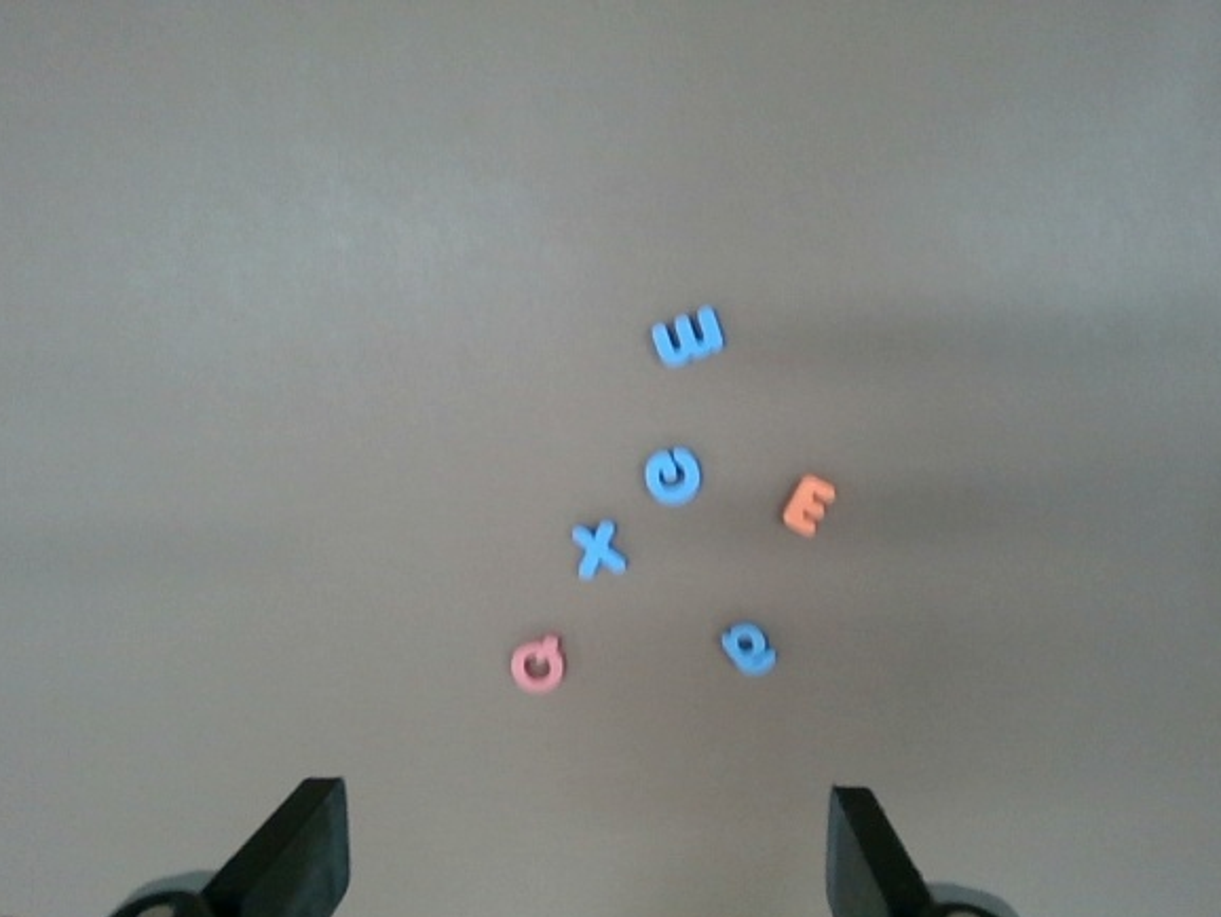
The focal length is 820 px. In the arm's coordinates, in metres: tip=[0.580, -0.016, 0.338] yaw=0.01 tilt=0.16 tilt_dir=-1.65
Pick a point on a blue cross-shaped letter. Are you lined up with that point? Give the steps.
Blue cross-shaped letter: at (598, 554)
Where the gripper would land: (630, 480)
Offset right in the image ≈ -0.020 m
Offset up in the image ≈ -0.045 m
Image right, in the arm's axes = (cos(yaw), sin(yaw)) = (cos(0.01), sin(0.01)) = (1.000, 0.010)
Image up, in the arm's axes = (-sin(yaw), cos(yaw)) = (-0.010, 1.000)
Move = offset right × image right + offset up × image up = -0.020 × (1.000, 0.010) + (-0.045) × (-0.010, 1.000) = (-0.020, -0.045) m
Goal = tip + move = (0.580, -0.016) + (-0.020, -0.045) = (0.560, -0.061) m
Distance to move = √((-0.020)² + (-0.045)²) = 0.049 m
Lined up (within 0.02 m)? 0.049 ≥ 0.02, so no
